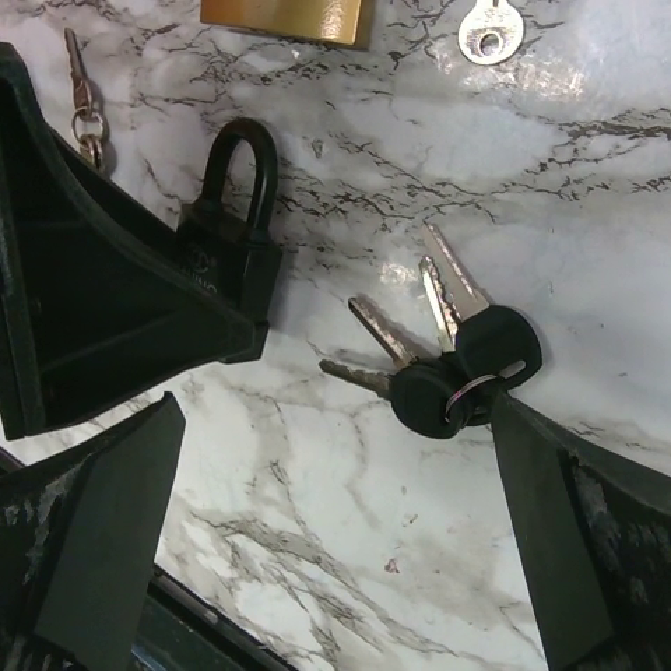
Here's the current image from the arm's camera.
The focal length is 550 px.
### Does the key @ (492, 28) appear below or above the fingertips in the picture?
Above.

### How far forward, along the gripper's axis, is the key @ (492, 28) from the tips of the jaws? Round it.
10 cm.

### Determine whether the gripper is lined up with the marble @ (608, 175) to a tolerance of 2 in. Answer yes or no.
No.

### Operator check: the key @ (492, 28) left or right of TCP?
Right.

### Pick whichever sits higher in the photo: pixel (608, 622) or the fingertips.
The fingertips.

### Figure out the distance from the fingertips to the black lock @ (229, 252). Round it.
9 cm.

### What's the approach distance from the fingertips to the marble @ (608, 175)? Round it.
6 cm.

